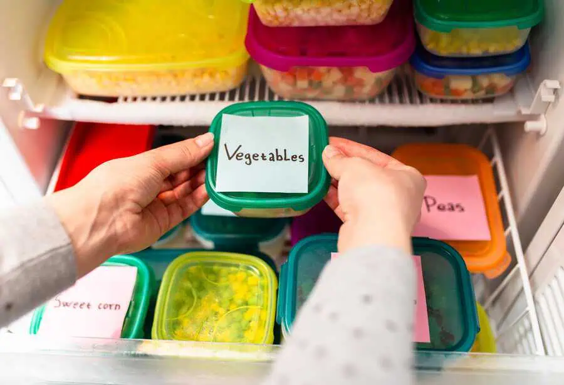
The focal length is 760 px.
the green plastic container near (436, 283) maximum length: 15.5 cm
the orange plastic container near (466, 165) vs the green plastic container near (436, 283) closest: the green plastic container
